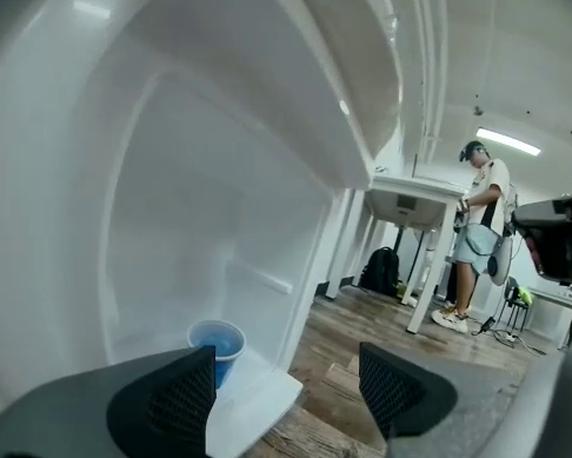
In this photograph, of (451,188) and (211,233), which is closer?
(211,233)

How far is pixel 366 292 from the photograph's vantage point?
4.734ft

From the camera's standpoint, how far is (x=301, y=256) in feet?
0.814

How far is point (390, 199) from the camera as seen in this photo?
3.359 ft

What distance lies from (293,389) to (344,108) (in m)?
0.374

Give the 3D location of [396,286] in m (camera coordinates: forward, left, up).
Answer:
(1.574, -1.135, -0.569)

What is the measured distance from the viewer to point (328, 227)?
0.247 m

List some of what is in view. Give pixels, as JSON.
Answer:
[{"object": "small blue cup", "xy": [215, 345]}]

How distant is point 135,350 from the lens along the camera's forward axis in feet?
0.635

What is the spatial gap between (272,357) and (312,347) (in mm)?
256

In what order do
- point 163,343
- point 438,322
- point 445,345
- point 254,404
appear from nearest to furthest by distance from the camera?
point 254,404 < point 163,343 < point 445,345 < point 438,322

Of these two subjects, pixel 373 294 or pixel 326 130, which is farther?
pixel 373 294

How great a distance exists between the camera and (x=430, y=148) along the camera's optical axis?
114.74 inches

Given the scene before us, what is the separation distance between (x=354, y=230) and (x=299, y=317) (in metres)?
0.845

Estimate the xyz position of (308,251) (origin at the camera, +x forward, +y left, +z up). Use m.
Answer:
(0.244, -0.032, -0.031)

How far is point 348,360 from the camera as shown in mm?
408

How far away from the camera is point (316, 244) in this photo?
0.797ft

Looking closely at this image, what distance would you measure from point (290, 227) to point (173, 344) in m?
0.293
